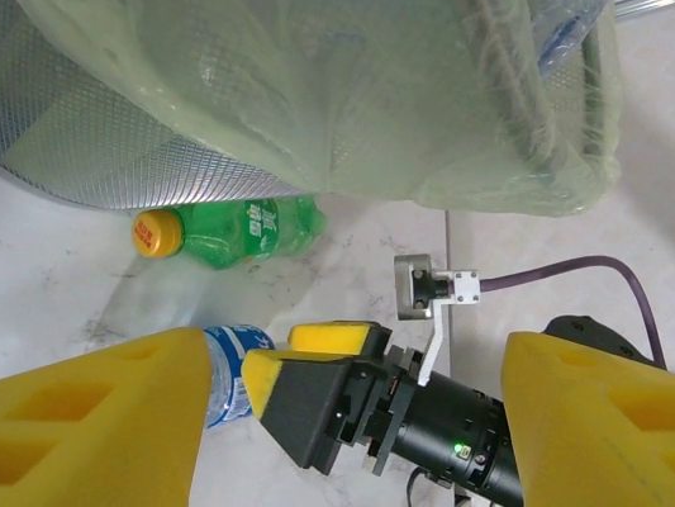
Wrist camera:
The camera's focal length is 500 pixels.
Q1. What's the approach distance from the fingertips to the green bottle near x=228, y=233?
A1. About 21 cm.

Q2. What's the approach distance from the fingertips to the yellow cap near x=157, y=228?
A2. About 18 cm.

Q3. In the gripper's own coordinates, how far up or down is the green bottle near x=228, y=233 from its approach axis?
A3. Move 11 cm down.

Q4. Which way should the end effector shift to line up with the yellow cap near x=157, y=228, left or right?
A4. For the yellow cap near x=157, y=228, it's left.

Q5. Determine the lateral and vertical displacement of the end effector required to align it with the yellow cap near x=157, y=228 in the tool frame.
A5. Move the gripper 12 cm left and 9 cm down.

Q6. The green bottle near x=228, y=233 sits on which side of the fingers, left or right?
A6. I'm going with left.

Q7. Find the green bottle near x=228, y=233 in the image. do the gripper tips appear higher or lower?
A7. In the image, the gripper tips appear lower than the green bottle near x=228, y=233.

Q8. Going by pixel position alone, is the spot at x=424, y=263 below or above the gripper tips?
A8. In the image, the spot at x=424, y=263 is above the gripper tips.

